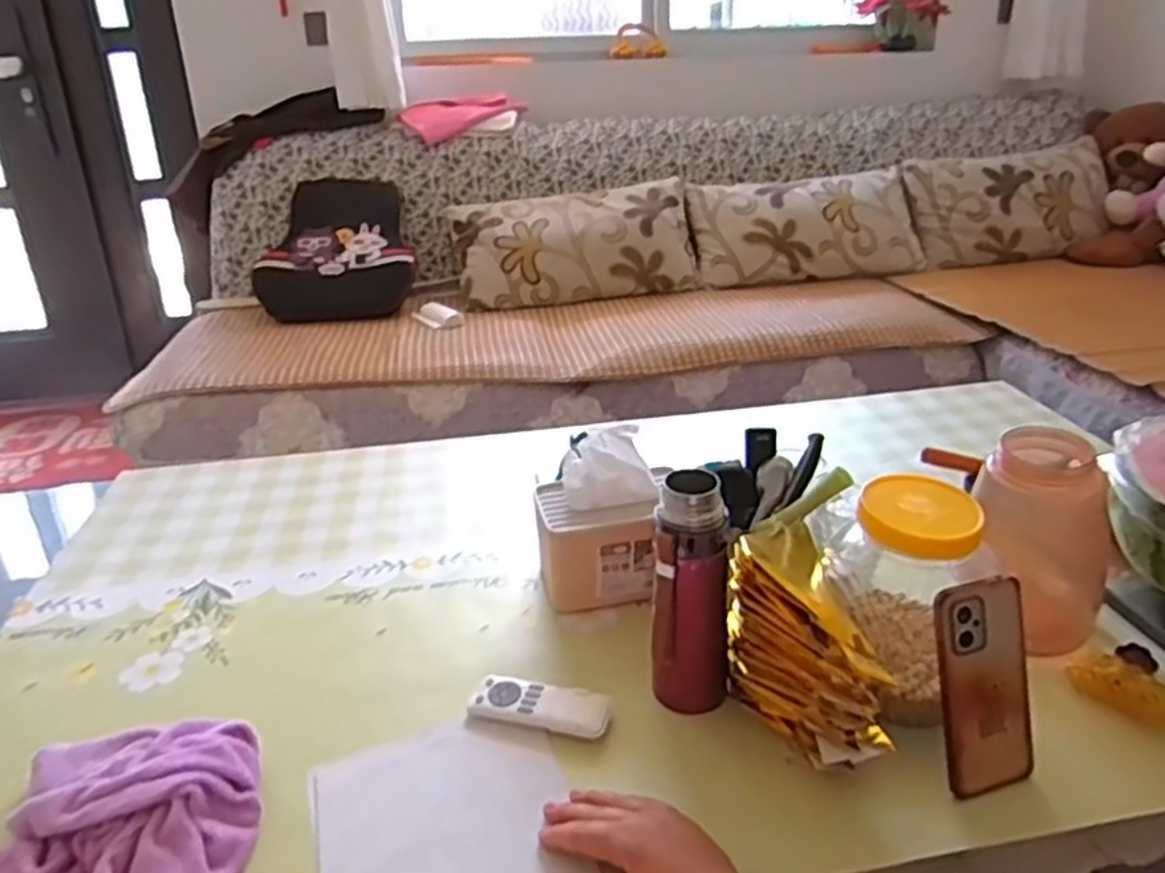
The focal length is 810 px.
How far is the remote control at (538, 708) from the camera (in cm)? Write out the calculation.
Edges: (474, 692), (610, 720)
Physical size across the line of sight ≈ 12.2 cm
Apparent size = √((610 - 474)² + (720 - 692)²) = 139 px
Depth = focal length · physical size / apparent size = 810 · 12.2 / 139 = 71.1 cm
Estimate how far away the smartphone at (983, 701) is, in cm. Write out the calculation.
Edges: (974, 581), (993, 790)
Physical size across the line of sight ≈ 16.3 cm
Apparent size = √((993 - 974)² + (790 - 581)²) = 210 px
Depth = focal length · physical size / apparent size = 810 · 16.3 / 210 = 62.9 cm
